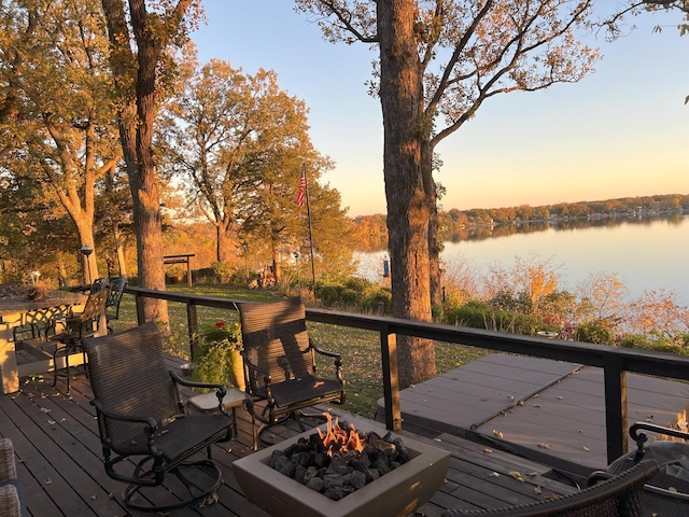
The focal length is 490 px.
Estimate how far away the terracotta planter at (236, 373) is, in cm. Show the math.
Edge pixels: (235, 349), (239, 390)
Physical size ≈ 36.0 cm
Size in the image = √((239 − 235)² + (390 − 349)²) = 41 px
Depth = focal length × physical size / size in the image = 490 × 36.0 / 41 = 430.2 cm
